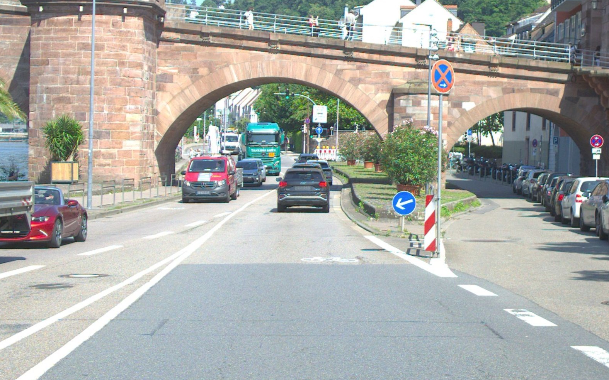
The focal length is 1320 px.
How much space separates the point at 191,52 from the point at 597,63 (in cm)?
2157

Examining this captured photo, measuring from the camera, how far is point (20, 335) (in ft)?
40.4

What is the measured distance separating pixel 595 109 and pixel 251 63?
666 inches

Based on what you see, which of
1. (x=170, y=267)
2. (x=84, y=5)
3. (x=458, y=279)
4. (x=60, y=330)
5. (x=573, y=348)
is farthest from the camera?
(x=84, y=5)

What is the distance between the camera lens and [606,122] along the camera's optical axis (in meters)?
64.2

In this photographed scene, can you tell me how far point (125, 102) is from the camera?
60439 mm

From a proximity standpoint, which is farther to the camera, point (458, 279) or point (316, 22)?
point (316, 22)

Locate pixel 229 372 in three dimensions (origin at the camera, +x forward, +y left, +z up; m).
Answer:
(10.03, 0.57, -1.38)

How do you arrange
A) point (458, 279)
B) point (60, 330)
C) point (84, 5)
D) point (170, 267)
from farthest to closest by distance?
point (84, 5) > point (170, 267) > point (458, 279) > point (60, 330)

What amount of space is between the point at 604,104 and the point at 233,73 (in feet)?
59.6

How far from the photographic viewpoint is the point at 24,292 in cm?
1671

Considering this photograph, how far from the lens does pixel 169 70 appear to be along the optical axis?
6530cm

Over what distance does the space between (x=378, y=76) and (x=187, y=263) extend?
145 feet

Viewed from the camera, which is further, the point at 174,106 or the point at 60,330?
the point at 174,106

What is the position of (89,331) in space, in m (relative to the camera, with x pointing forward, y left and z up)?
(12.54, 2.04, -1.33)

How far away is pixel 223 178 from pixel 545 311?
39279 mm

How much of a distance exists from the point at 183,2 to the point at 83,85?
304 inches

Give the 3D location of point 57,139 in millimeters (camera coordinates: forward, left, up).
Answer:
(60790, 11306, 2292)

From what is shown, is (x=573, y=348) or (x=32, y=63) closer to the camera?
(x=573, y=348)

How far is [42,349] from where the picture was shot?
451 inches

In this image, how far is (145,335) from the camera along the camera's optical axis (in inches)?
482

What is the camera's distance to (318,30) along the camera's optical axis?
64.8 metres

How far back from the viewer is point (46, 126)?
61.2 metres
